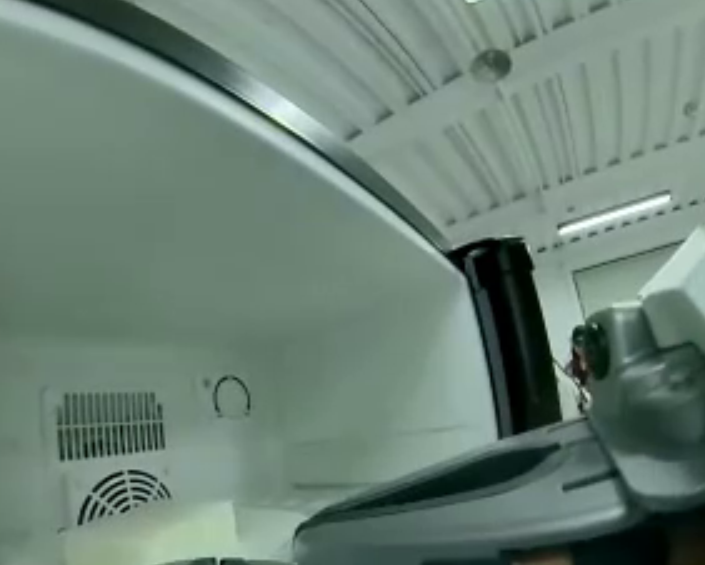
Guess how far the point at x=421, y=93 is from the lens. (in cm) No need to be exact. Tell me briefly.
Measured from the camera, the point at x=421, y=93 is 343 centimeters away.
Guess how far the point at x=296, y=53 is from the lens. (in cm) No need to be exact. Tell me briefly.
Measured from the camera, the point at x=296, y=53 is 272 centimeters away.
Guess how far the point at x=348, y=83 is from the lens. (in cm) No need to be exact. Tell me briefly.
Measured from the camera, the point at x=348, y=83 is 314 centimeters away.
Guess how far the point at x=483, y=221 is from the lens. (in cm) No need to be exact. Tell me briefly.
Measured from the camera, the point at x=483, y=221 is 584 centimeters away.
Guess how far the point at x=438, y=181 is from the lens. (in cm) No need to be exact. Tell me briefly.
Measured from the camera, the point at x=438, y=181 is 481 centimeters away.
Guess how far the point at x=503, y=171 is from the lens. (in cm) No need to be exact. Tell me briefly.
Measured from the camera, the point at x=503, y=171 is 482 centimeters away.
